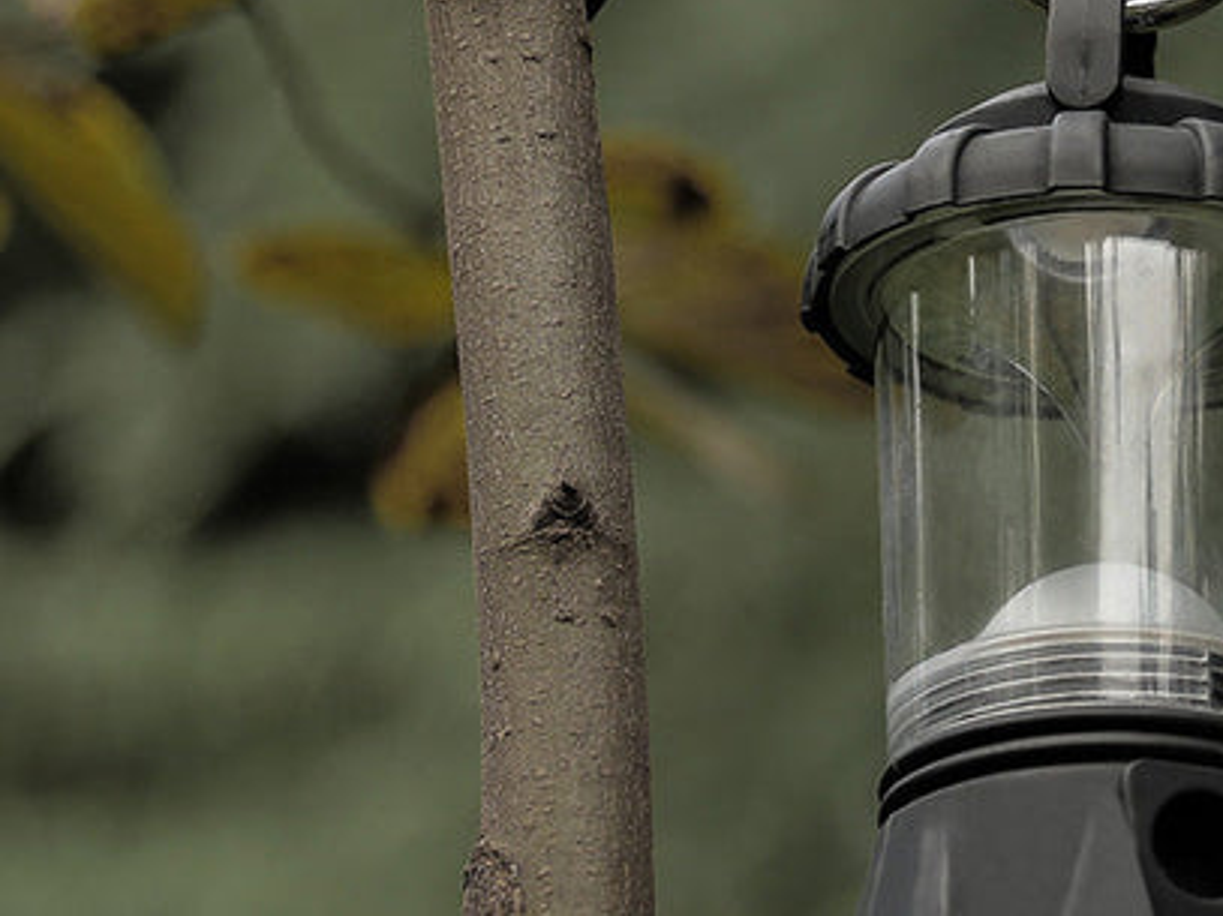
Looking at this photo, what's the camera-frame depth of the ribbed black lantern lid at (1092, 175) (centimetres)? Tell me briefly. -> Roughly 86.7 cm.
